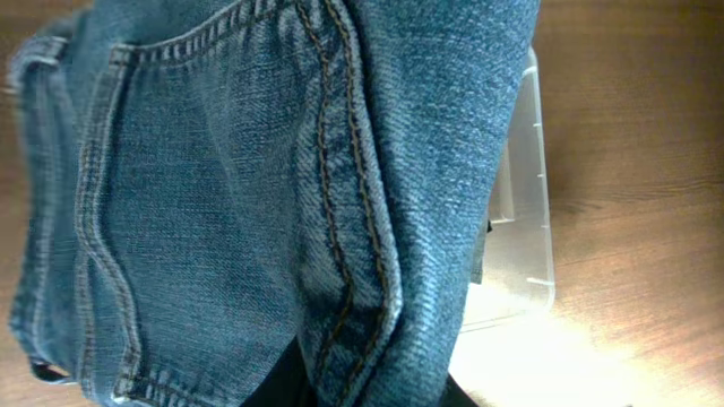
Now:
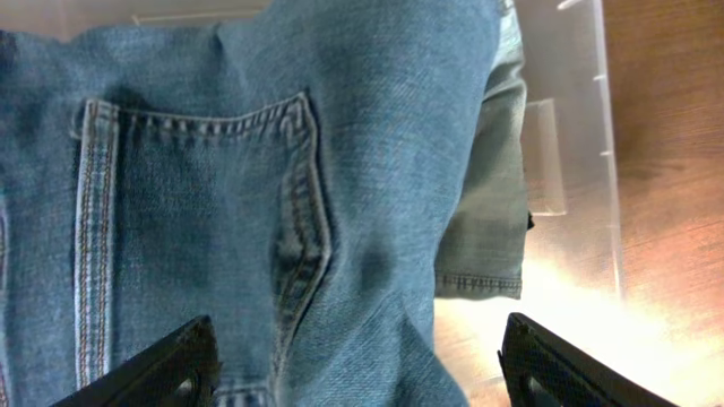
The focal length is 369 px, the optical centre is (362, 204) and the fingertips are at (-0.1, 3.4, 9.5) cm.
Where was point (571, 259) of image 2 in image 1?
[518, 270]
